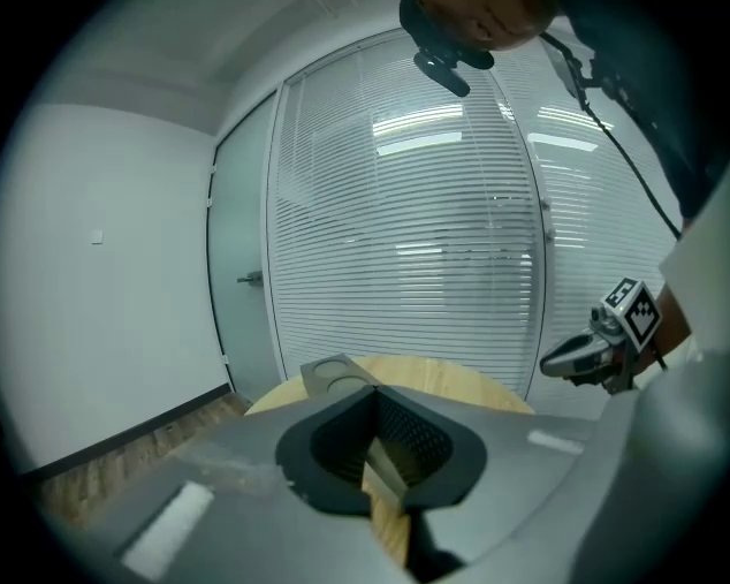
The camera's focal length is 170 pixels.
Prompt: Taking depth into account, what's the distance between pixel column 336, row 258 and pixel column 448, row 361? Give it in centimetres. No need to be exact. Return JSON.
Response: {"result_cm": 53}

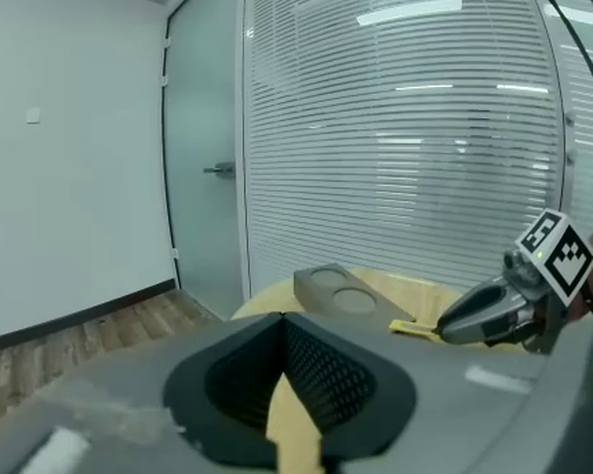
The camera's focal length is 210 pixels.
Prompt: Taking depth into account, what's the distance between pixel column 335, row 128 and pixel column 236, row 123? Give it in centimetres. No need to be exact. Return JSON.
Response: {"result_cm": 44}

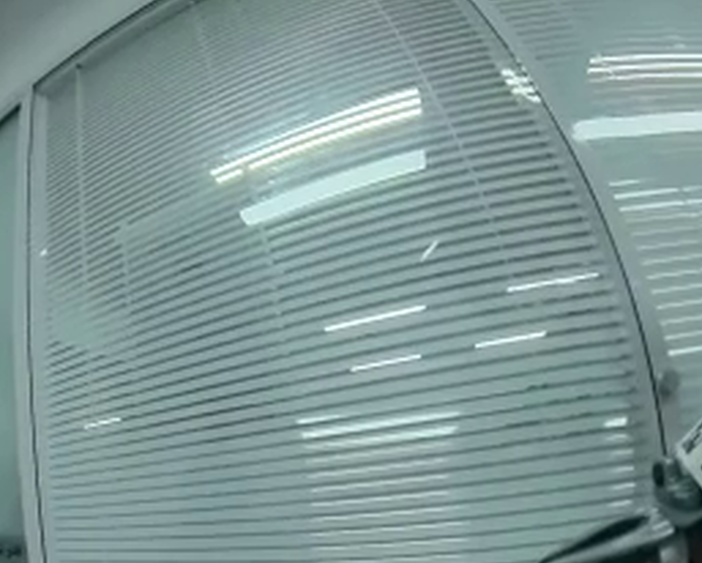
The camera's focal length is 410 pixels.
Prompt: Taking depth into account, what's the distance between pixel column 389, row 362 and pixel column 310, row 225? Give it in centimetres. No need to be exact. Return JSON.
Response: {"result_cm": 26}

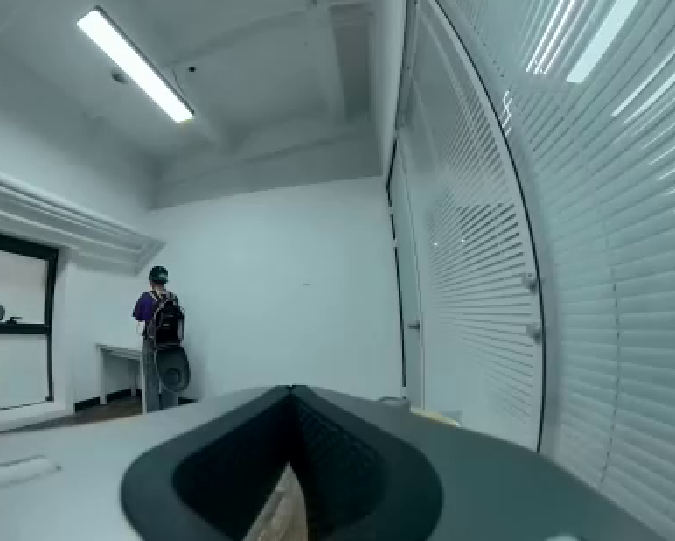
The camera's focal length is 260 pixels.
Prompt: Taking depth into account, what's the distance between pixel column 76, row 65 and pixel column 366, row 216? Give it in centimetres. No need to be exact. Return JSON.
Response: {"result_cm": 321}

